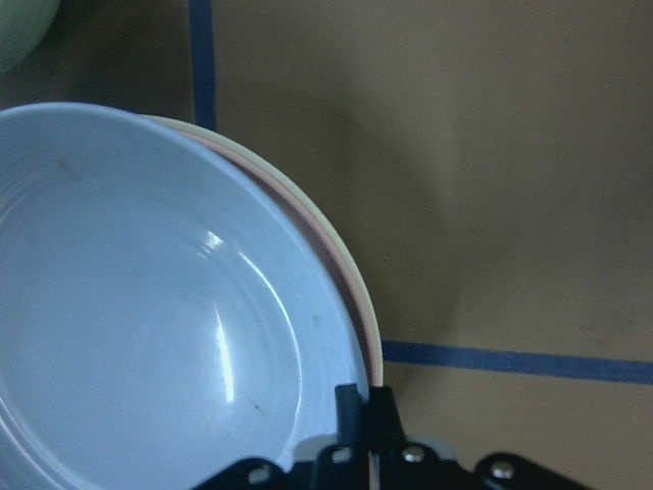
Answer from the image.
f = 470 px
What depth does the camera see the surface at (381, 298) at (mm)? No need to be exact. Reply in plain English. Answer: From the viewpoint of this photo, the surface at (381, 298) is 207 mm away.
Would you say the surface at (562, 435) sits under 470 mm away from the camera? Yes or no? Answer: Yes.
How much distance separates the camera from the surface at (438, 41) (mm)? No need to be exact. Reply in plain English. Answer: The distance from the camera to the surface at (438, 41) comes out to 179 mm.
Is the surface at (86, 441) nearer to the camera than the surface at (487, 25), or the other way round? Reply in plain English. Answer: Out of the surface at (487, 25) and the surface at (86, 441), closest to the camera is the surface at (487, 25).
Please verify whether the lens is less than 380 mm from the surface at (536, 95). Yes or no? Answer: Yes.
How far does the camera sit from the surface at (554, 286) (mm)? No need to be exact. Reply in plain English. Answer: From the lens, the surface at (554, 286) is about 191 mm away.
